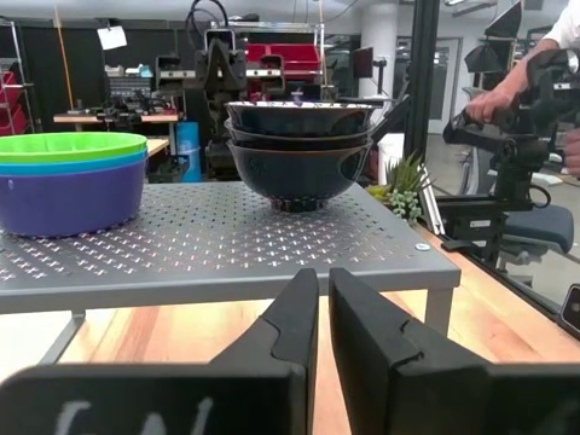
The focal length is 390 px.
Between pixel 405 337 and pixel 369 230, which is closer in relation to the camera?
pixel 405 337

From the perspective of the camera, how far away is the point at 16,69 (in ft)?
13.34

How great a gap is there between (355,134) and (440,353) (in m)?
0.23

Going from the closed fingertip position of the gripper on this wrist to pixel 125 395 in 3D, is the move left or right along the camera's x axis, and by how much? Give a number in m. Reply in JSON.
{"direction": "left", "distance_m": 0.024}

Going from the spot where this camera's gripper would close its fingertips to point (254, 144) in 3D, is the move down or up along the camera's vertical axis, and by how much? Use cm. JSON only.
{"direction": "up", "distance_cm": 7.2}

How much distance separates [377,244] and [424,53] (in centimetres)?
59.1

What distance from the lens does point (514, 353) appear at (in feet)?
1.23

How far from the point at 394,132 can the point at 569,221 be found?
1472 mm

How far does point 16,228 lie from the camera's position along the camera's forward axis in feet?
0.85

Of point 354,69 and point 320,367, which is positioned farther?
point 354,69

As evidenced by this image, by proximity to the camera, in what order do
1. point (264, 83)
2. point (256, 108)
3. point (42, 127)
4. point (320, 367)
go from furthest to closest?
point (42, 127)
point (264, 83)
point (320, 367)
point (256, 108)

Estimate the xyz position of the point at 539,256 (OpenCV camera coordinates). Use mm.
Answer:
(1097, 173, 1706)

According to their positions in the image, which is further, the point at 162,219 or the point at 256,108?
the point at 162,219

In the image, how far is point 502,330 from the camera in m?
0.41

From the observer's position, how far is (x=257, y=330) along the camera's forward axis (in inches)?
2.75

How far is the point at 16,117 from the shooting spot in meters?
3.97

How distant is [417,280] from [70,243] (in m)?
0.22

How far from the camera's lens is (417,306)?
1.510ft

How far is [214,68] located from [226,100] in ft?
0.20

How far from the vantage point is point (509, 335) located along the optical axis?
1.336 feet

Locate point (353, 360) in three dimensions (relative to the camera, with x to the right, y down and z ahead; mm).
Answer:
(13, 30, 80)

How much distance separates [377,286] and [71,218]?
0.659ft

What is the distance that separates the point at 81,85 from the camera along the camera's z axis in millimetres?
4232

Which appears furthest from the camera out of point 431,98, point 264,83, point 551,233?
point 551,233

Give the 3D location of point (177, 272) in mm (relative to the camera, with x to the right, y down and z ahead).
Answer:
(-63, 31, 217)

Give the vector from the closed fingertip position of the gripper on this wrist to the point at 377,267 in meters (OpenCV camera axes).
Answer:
(0.039, 0.008, 0.110)

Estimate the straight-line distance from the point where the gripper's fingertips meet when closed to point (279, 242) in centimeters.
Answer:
15.0
